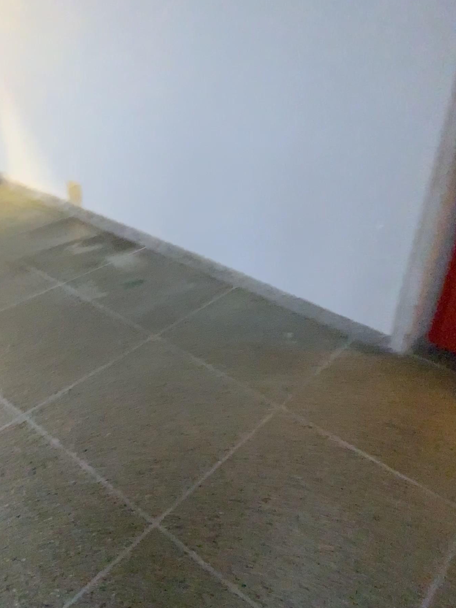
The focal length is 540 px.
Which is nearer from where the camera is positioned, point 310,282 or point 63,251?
point 310,282

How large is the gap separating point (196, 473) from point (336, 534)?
0.48 meters

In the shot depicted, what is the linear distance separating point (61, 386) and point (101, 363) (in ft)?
0.67

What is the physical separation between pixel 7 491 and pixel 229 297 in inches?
55.9

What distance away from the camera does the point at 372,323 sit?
2.46 meters

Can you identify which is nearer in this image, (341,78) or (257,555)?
(257,555)

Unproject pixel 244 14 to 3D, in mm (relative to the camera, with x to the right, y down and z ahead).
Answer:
(70, -1224, 2259)

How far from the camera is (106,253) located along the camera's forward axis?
123 inches

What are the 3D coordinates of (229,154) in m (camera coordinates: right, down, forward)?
(0.01, -0.72, 2.60)

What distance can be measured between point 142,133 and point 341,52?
4.05 ft

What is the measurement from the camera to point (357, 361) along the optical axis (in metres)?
2.38

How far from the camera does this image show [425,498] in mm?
1774

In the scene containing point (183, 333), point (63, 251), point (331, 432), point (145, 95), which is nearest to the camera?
point (331, 432)

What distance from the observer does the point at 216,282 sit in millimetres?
2894

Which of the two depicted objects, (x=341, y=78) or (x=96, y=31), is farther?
(x=96, y=31)

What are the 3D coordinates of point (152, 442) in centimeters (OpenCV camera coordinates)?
(-27, 49, 192)

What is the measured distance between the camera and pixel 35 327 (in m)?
2.47

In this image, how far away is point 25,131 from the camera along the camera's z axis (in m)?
3.57

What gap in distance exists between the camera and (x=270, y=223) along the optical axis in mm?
2614

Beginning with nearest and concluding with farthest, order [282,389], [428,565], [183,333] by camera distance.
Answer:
[428,565] < [282,389] < [183,333]

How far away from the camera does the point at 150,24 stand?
259 centimetres

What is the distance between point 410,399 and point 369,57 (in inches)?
52.4

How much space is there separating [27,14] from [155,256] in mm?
1604
